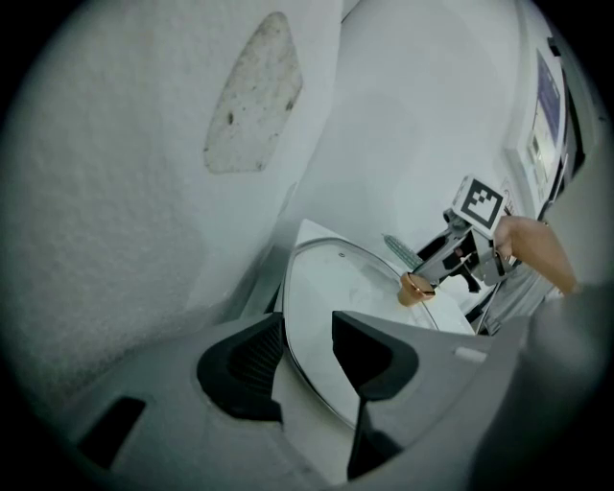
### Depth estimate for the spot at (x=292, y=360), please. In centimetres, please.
9.5 cm.

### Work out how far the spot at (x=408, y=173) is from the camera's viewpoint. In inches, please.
10.6 in.

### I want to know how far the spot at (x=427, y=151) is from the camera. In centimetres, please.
23.9 cm.

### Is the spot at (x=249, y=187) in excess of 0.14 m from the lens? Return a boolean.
False

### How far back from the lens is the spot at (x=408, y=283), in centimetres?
13.7 cm.

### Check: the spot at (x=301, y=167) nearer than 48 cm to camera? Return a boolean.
True

